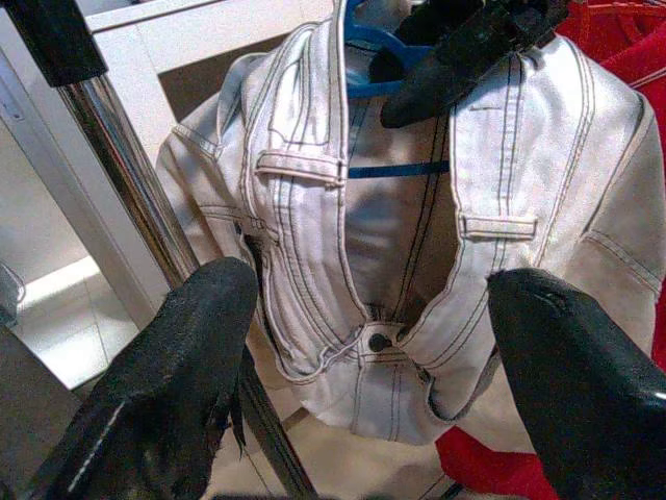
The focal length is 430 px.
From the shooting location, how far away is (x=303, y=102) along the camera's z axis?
0.23 meters

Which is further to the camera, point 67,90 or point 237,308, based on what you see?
point 67,90

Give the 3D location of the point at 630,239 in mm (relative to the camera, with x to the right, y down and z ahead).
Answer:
(204, -11, 288)

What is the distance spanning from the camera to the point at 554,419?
0.07 m

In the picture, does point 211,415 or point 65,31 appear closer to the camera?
point 211,415

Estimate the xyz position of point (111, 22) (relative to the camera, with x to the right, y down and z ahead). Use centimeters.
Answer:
(-26.3, -27.6, 49.8)

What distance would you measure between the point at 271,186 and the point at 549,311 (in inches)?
7.41

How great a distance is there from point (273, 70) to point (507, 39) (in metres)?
0.13

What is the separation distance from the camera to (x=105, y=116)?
16.0cm

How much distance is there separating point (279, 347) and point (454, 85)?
0.681 feet

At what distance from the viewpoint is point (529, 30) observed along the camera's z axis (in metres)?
0.19

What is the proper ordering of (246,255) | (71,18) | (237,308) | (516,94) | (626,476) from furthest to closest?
1. (246,255)
2. (516,94)
3. (71,18)
4. (237,308)
5. (626,476)

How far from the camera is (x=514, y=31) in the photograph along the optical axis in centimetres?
18.7

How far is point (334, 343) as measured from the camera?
0.31 m

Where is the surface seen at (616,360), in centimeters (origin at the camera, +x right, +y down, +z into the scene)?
(4.3, 1.6, 6.4)

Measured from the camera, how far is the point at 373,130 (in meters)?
0.27

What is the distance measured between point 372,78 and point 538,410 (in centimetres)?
21.3

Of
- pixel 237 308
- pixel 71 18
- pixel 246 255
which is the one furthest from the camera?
pixel 246 255

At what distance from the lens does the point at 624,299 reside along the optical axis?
308 millimetres

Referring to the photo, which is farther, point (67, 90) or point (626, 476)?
point (67, 90)

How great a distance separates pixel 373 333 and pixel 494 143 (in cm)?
18.3

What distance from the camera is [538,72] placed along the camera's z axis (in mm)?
217

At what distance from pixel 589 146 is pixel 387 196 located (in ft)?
0.41
